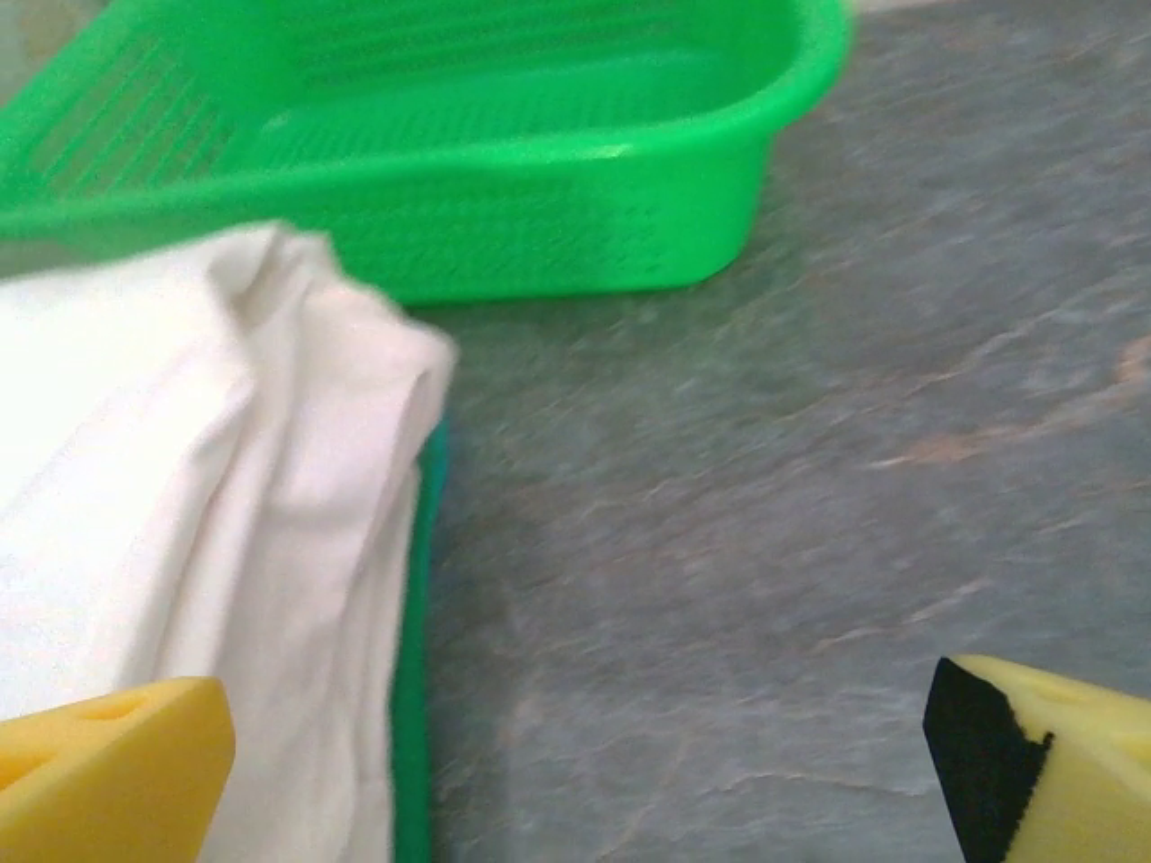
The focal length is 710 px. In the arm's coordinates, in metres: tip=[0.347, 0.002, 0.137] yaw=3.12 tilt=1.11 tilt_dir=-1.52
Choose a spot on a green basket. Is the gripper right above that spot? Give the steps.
Green basket: pixel (481, 148)
Spot straight below the gripper: (655, 837)
Offset right in the image ≈ -0.033 m
Offset up in the image ≈ 0.181 m
Image right, in the arm's axes = (cos(yaw), sin(yaw)) = (cos(3.12), sin(3.12)) = (-1.000, 0.022)
Image up, in the arm's axes = (-sin(yaw), cos(yaw)) = (-0.022, -1.000)
Move = offset right × image right + offset up × image up = -0.033 × (-1.000, 0.022) + 0.181 × (-0.022, -1.000) = (0.029, -0.182) m
Goal = tip + move = (0.347, 0.002) + (0.029, -0.182) = (0.376, -0.180) m
Distance to move = √(0.029² + (-0.182)²) = 0.184 m
Lined up (within 0.02 m)? 0.184 ≥ 0.02, so no
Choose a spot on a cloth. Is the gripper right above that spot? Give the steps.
Cloth: pixel (222, 409)
Spot straight below the gripper: (655, 837)
Offset right in the image ≈ -0.078 m
Offset up in the image ≈ 0.068 m
Image right, in the arm's axes = (cos(yaw), sin(yaw)) = (cos(3.12), sin(3.12)) = (-1.000, 0.022)
Image up, in the arm's axes = (-sin(yaw), cos(yaw)) = (-0.022, -1.000)
Move = offset right × image right + offset up × image up = -0.078 × (-1.000, 0.022) + 0.068 × (-0.022, -1.000) = (0.077, -0.070) m
Goal = tip + move = (0.347, 0.002) + (0.077, -0.070) = (0.424, -0.068) m
Distance to move = √(0.077² + (-0.070)²) = 0.104 m
Lined up (within 0.02 m)? 0.104 ≥ 0.02, so no
